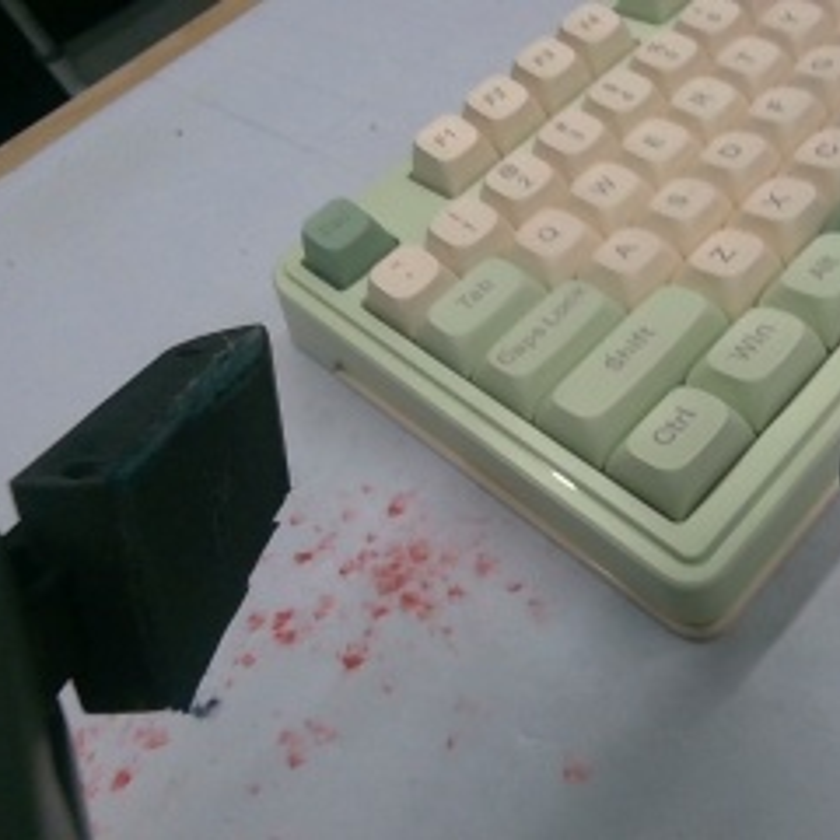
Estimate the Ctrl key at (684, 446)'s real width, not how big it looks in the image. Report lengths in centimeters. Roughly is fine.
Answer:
2 cm
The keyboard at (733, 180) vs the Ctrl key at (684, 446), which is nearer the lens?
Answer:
The Ctrl key
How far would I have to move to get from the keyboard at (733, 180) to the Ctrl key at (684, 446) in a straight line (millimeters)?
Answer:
72 mm
